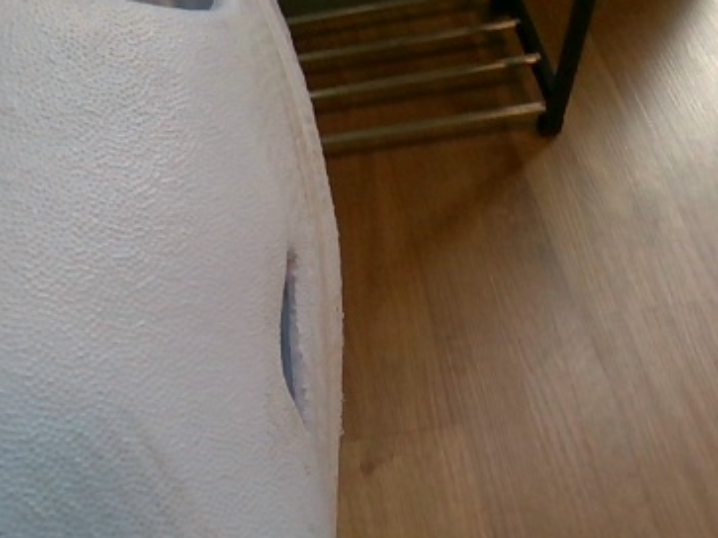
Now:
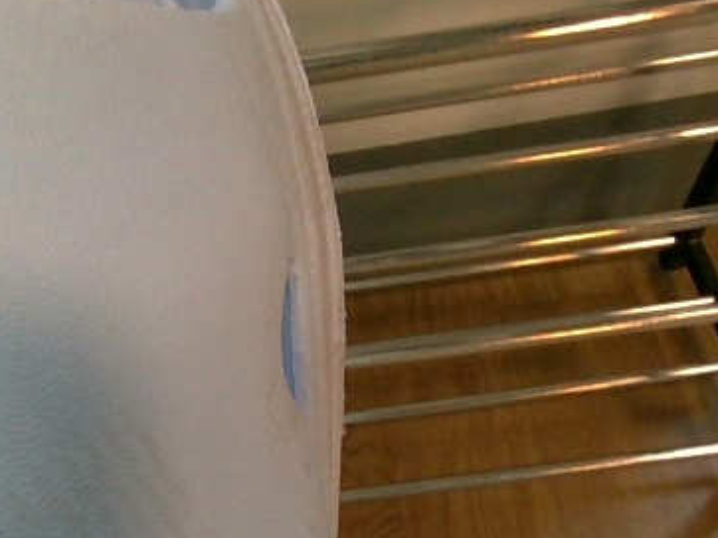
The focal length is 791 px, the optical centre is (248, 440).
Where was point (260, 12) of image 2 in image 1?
moved
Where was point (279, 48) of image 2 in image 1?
moved
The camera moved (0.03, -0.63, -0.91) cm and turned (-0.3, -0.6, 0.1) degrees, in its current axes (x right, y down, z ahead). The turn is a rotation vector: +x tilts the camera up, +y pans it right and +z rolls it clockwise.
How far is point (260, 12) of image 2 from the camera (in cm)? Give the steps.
In image 1: it moved, so can't triangulate
Estimated depth ~ 9.3 cm
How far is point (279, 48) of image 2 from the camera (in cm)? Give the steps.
In image 1: it moved, so can't triangulate
Estimated depth ~ 9.5 cm
